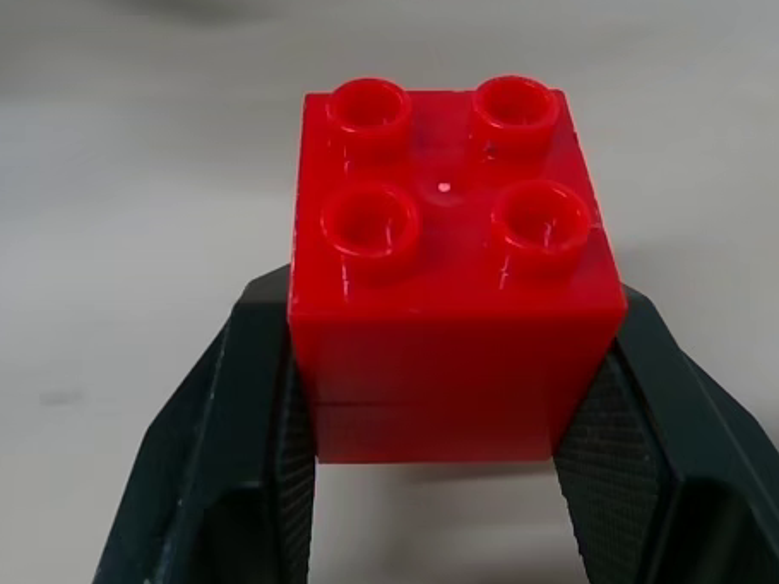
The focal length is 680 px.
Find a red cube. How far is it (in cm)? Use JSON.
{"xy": [457, 305], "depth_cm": 6.4}
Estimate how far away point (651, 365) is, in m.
0.07
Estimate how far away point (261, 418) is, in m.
0.06
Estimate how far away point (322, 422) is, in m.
0.08
